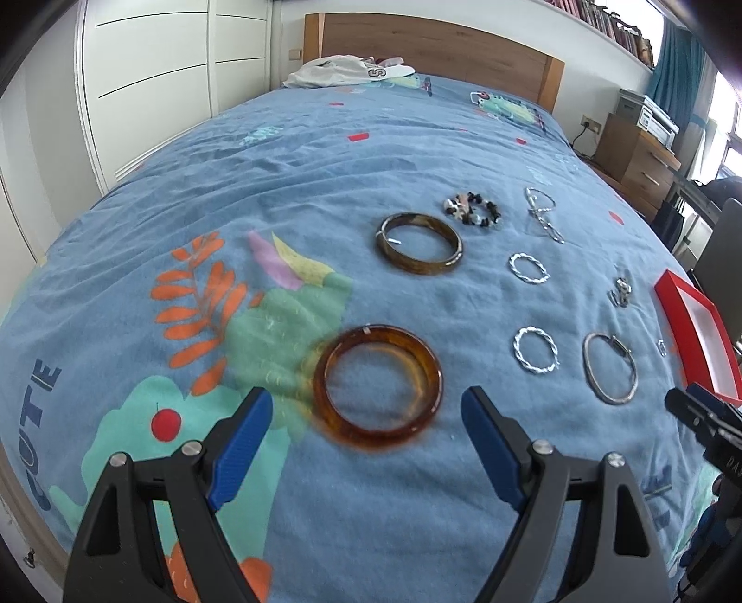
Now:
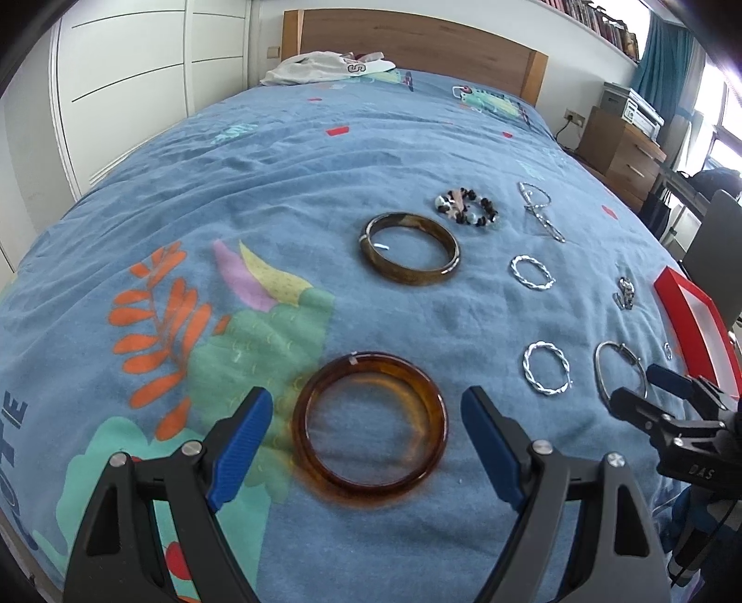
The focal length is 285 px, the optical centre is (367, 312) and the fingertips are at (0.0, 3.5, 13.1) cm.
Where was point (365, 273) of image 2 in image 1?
[379, 262]
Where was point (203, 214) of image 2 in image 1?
[238, 209]
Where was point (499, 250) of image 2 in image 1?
[499, 248]
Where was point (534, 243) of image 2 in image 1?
[533, 243]
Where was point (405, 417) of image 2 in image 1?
[407, 379]
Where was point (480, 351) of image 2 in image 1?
[474, 330]
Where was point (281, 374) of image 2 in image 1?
[306, 340]
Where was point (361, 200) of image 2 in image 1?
[377, 200]
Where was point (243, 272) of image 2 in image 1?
[275, 257]
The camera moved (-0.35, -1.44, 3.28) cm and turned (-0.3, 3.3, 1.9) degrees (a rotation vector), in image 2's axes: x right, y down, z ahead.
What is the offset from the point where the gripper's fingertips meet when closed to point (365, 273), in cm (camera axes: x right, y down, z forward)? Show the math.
Same point in image 1: (379, 262)
Lens distortion: small
Corrected for the turn = (379, 262) rotated by (0.3, -3.3, -1.9) degrees = (361, 260)
Disparity in y = 260 - 273 = -13 px
Pixels from centre = 260 - 312 = -52 px
Depth = (focal length · move down - pixels from centre · move ahead) / disparity = (285 · (-1.44) - (-52) · 3.28) / (-13) = (-410.4 - (-170.56)) / (-13) = -239.84 / (-13) = 18.4 cm
Right of the camera = (x - centre x) · depth / focal length = (365 - 367) · 18.4 / 285 = -0.1 cm
Down from the camera = (y - centre y) · depth / focal length = (273 - 312) · 18.4 / 285 = -2.5 cm
From the fingertips = (right, down, depth) - fingertips = (-0.1, -2.5, 18.4) - (0.0, 3.5, 13.1) = (-0.1, -6.0, 5.3) cm
Between the fingers? no
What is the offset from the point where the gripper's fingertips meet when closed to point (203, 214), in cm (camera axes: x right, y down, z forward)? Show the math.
Same point in image 1: (238, 209)
Lens distortion: too large to triangulate
Depth ≈ 21.4 cm
Right of the camera ≈ -14.6 cm
Down from the camera ≈ -8.8 cm
From the fingertips = (right, down, depth) - fingertips = (-14.6, -8.8, 21.4) - (0.0, 3.5, 13.1) = (-14.6, -12.3, 8.3) cm
Between the fingers? no
